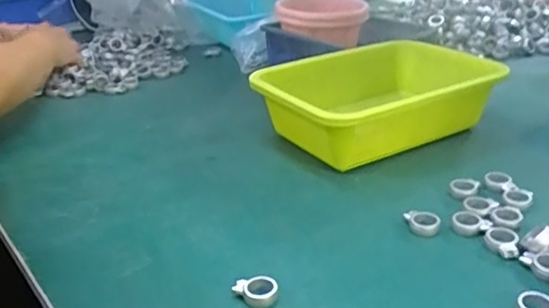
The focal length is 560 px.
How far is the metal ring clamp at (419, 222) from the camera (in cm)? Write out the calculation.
Opposite edges: (403, 217), (440, 220)
Physical span ~ 3.3 cm
Span in the image = sqrt((440 - 403)**2 + (220 - 217)**2) = 37 px
Depth = focal length * physical span / span in the image = 560 * 3.3 / 37 = 49.9 cm
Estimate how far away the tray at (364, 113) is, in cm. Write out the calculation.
Opposite edges: (271, 124), (510, 72)
Physical span ~ 29.3 cm
Span in the image = sqrt((510 - 271)**2 + (124 - 72)**2) = 245 px
Depth = focal length * physical span / span in the image = 560 * 29.3 / 245 = 67.0 cm
